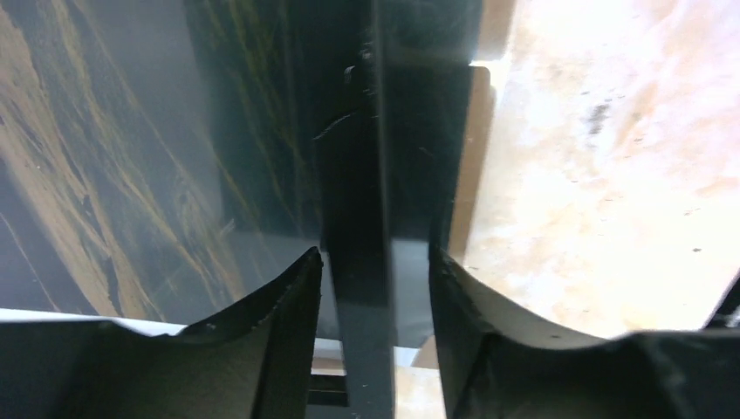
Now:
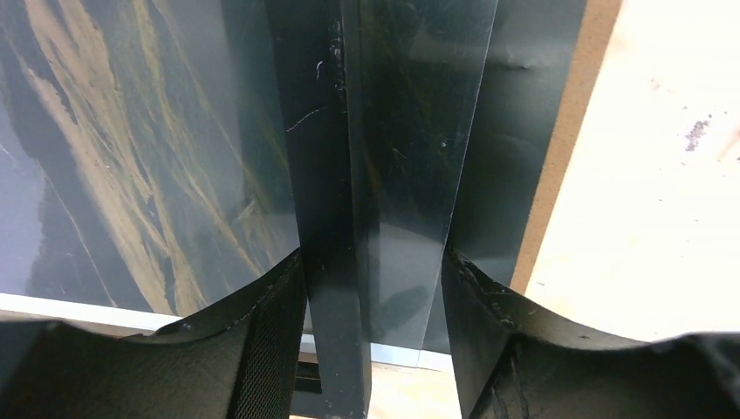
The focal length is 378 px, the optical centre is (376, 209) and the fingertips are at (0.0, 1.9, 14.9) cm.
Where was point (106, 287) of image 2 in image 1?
[47, 290]
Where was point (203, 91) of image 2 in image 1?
[130, 88]
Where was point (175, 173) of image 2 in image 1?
[109, 171]
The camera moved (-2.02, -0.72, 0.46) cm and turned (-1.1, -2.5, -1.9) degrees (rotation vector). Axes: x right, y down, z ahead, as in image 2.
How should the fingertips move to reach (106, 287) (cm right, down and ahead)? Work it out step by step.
In image 1: (47, 290)
Lens distortion: small
With the camera's turn undone = (47, 290) rotated by (1.1, 2.5, 1.9) degrees = (74, 269)
Parallax in x = 74 - 106 = -32 px
Pixels from centre = 74 - 376 = -302 px
Depth = (focal length * move right - pixels from centre * move ahead) / parallax = (378 * (-2.02) - (-302) * 0.46) / (-32) = (-763.56 - (-138.92)) / (-32) = -624.64 / (-32) = 19.5 cm
Right of the camera ≈ -14.1 cm
Down from the camera ≈ 4.1 cm
From the fingertips = (right, down, depth) - fingertips = (-14.1, 4.1, 19.5) - (0.0, 1.9, 14.9) = (-14.1, 2.2, 4.6) cm
Between the fingers? no
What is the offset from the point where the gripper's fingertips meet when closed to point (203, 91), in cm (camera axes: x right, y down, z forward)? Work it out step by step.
In image 1: (130, 88)
Lens distortion: small
With the camera's turn undone = (130, 88) rotated by (1.1, 2.5, 1.9) degrees = (155, 76)
Parallax in x = 155 - 203 = -48 px
Pixels from centre = 155 - 376 = -221 px
Depth = (focal length * move right - pixels from centre * move ahead) / parallax = (378 * (-2.02) - (-221) * 0.46) / (-48) = (-763.56 - (-101.66)) / (-48) = -661.9 / (-48) = 13.8 cm
Right of the camera = (x - centre x) * depth / focal length = (203 - 376) * 13.8 / 378 = -6.3 cm
Down from the camera = (y - centre y) * depth / focal length = (91 - 209) * 13.8 / 378 = -4.3 cm
From the fingertips = (right, down, depth) - fingertips = (-6.3, -4.3, 13.8) - (0.0, 1.9, 14.9) = (-6.3, -6.2, -1.1) cm
Between the fingers? no
